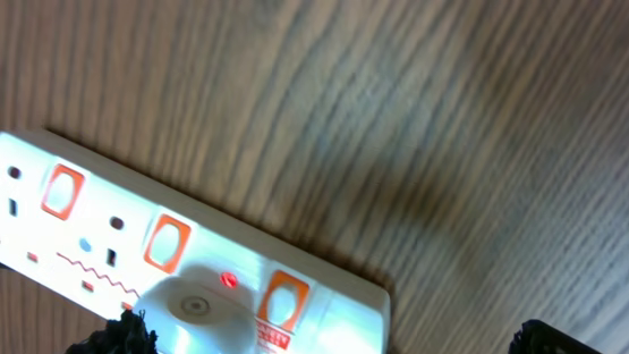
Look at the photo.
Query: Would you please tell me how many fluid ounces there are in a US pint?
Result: There are 16 US fluid ounces in a US pint.
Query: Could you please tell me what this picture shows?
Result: A white power strip with orange-framed switches, a lit red indicator and a white plug in it lies on a brown wood-grain surface, with black gripper tips at the bottom edge.
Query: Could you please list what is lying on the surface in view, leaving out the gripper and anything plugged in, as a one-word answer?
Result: Powerstrip
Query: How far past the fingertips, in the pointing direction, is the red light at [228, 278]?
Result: 1.9 in
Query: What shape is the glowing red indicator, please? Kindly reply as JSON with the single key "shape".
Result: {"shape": "round"}
